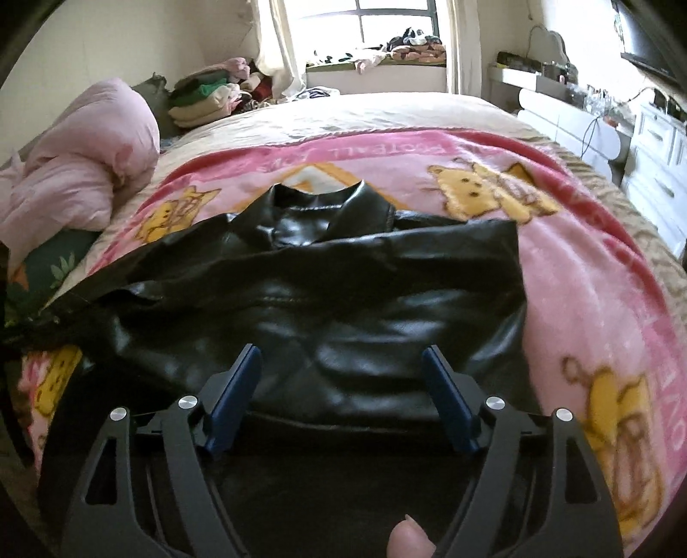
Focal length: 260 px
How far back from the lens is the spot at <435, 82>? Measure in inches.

76.1 in

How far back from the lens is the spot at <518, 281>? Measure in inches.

6.7 in

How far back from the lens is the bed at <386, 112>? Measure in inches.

31.0 in

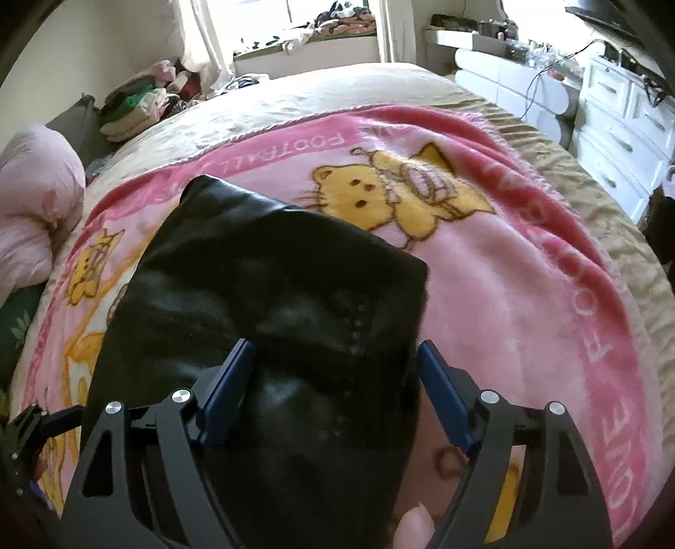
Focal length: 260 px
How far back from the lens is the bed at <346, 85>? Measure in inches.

28.4 in

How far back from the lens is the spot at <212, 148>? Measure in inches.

19.8 in

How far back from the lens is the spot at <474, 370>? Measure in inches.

6.1 in

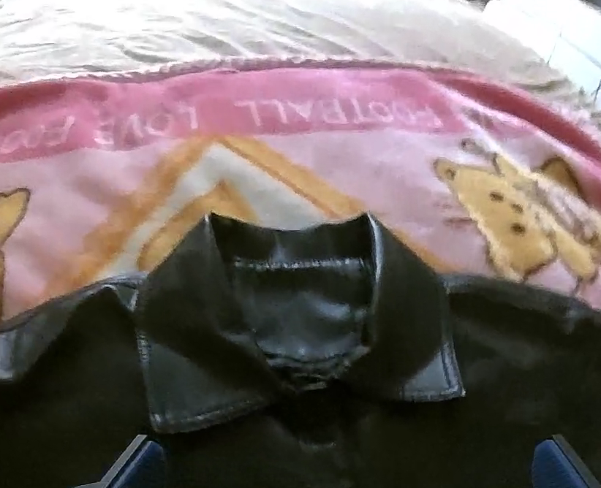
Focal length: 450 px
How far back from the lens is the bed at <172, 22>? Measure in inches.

29.1 in

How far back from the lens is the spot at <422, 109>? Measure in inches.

20.7 in

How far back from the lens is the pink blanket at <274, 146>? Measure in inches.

17.2 in

